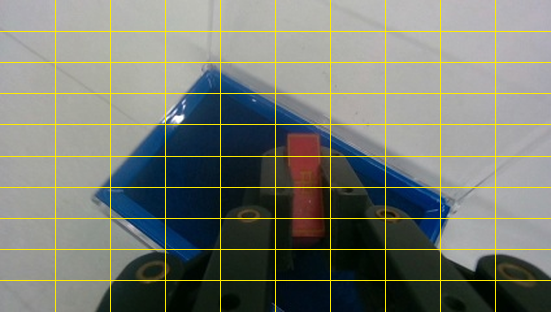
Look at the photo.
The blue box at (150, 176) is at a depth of 12.7 centimeters.
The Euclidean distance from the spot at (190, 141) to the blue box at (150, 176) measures 2.4 centimeters.
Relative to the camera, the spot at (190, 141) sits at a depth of 13.4 centimeters.
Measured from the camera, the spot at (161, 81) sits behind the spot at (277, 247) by 8.6 centimeters.
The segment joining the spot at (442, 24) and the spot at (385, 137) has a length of 9.6 centimeters.
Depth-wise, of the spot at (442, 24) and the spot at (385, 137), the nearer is the spot at (385, 137).
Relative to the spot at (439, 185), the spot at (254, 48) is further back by 3.2 centimeters.
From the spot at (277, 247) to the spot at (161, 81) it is 12.9 centimeters.
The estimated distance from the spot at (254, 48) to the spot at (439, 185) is 13.0 centimeters.
